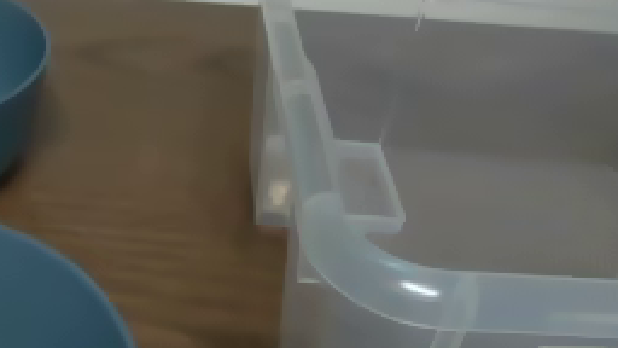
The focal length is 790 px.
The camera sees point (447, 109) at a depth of 0.445 meters.
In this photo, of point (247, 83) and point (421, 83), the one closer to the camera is point (421, 83).
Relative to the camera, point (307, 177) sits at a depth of 0.187 meters.
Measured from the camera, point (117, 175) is 0.399 meters away.
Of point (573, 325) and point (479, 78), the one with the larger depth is point (479, 78).
